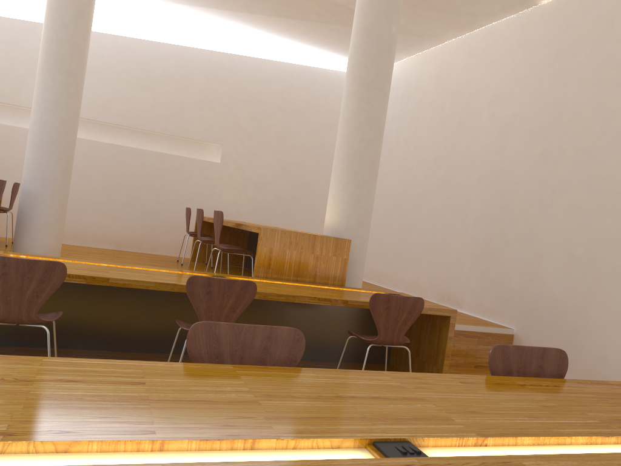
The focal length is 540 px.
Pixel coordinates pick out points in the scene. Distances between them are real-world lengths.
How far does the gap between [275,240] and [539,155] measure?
2.65 metres

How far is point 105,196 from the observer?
7.07 meters

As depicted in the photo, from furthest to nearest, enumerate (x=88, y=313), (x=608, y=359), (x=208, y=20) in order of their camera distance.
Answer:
(x=208, y=20)
(x=608, y=359)
(x=88, y=313)

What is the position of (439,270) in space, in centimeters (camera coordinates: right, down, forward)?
(148, 43, 618)

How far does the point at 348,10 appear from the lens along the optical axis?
6183 millimetres

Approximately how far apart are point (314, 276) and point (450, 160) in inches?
111

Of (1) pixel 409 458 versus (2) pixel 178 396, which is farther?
(2) pixel 178 396

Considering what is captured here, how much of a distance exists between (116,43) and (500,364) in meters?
6.64

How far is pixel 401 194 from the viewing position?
23.6ft

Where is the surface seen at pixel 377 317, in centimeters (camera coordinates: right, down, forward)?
(41, 52, 331)

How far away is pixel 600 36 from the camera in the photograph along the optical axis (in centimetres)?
449

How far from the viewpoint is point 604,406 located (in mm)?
1695

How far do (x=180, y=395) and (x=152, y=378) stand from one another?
0.14 m

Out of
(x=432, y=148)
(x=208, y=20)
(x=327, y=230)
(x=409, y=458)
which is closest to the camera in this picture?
(x=409, y=458)

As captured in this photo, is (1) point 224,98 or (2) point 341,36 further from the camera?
(1) point 224,98

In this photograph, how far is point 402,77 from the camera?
759 cm

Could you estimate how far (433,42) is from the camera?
675cm

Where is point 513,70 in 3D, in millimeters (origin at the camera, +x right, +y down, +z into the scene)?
(2059, -1648, 5442)

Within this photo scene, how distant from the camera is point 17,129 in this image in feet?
21.9

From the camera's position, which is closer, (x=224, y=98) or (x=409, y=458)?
(x=409, y=458)

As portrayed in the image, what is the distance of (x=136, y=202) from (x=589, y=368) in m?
5.62

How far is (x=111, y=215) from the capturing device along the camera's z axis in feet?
23.3

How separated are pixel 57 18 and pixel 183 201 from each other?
115 inches
